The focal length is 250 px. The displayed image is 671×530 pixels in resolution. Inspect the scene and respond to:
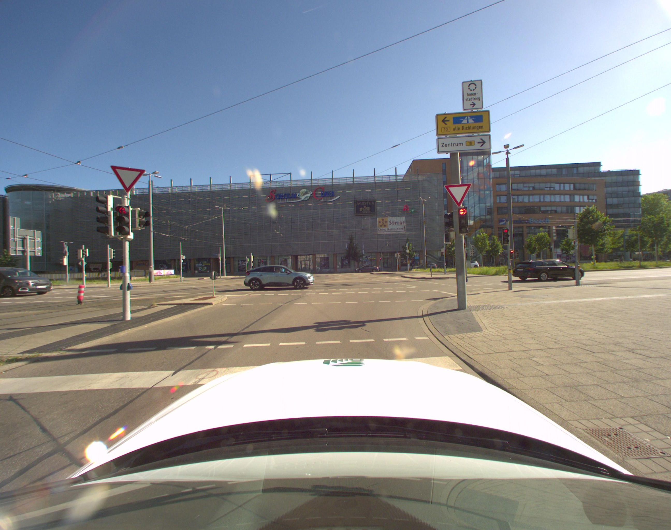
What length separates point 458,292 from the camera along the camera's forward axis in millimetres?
12632

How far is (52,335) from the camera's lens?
5562 millimetres

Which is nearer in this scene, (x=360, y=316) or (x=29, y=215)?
(x=360, y=316)

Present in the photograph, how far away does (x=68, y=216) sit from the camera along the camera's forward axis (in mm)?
69541

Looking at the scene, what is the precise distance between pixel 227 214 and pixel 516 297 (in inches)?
2625

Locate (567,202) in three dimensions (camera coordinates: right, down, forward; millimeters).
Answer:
(61283, -16158, 67638)

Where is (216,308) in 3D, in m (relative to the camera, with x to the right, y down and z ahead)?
(-4.34, 1.57, 8.79)

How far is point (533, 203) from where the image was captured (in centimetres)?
6674

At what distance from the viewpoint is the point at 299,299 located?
11.2 meters

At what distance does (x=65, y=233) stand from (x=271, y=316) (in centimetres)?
9616

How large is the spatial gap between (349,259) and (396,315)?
47.0 m

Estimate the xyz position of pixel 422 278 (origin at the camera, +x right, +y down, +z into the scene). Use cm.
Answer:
(734, 134, 2246)

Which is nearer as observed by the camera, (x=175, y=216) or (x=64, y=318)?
(x=64, y=318)

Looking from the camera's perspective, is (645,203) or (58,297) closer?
(58,297)

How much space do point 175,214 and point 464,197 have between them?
246 feet

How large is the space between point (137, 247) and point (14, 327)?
74628 millimetres

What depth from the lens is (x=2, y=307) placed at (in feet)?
35.6

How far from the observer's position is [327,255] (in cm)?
6367

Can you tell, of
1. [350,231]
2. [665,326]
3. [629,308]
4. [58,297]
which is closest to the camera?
[665,326]

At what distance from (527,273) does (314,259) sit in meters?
50.5

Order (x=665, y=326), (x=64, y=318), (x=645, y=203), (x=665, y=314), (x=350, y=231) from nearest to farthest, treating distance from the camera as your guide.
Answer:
(x=665, y=326) < (x=665, y=314) < (x=64, y=318) < (x=350, y=231) < (x=645, y=203)

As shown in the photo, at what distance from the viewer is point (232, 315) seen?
24.9ft

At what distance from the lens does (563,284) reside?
14.6 m
